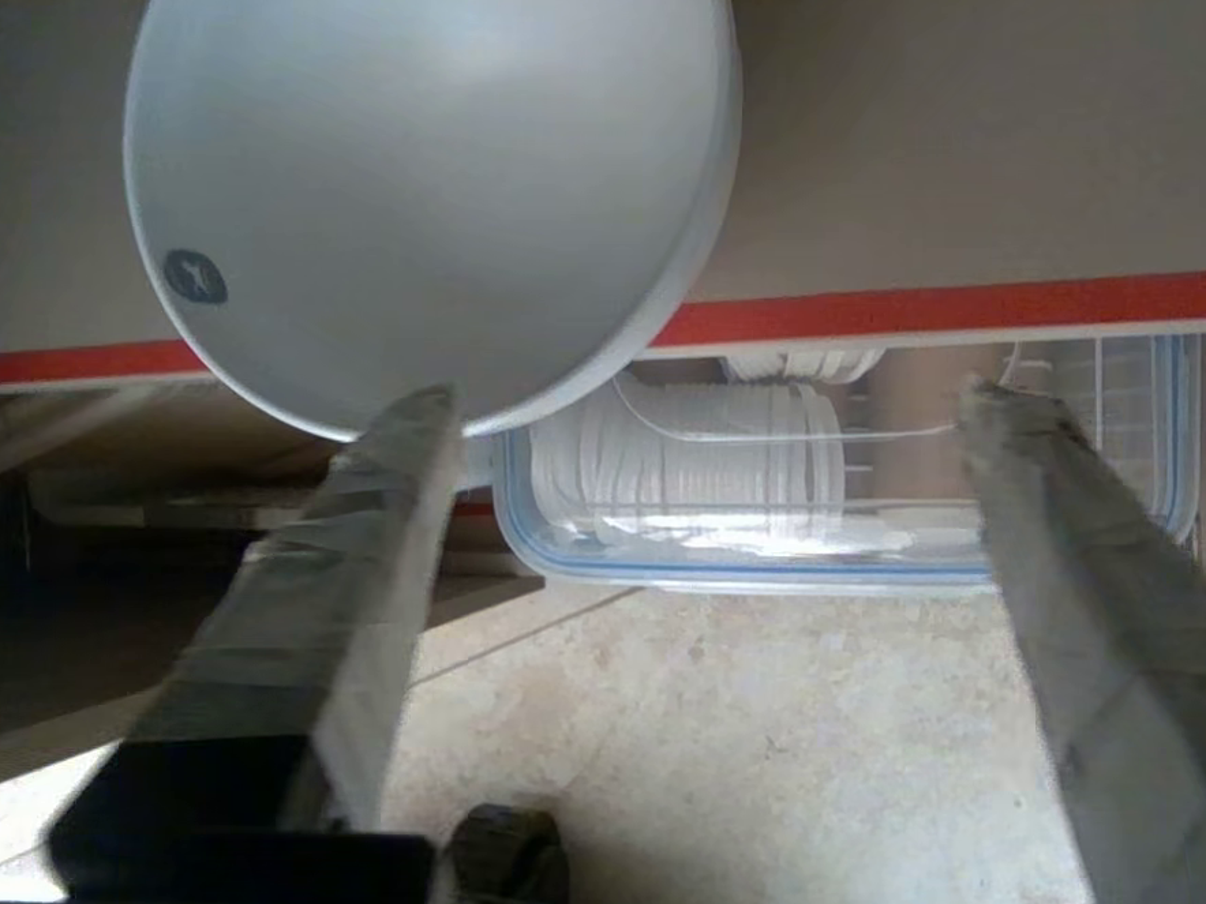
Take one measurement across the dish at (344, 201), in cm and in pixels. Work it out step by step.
Physical size ≈ 11.8 cm
Edges: (127, 201), (727, 201)
Apparent size = 727 - 127 = 600 px
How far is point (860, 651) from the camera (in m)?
0.666
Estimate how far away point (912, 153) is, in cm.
19.2
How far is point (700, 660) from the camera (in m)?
0.700
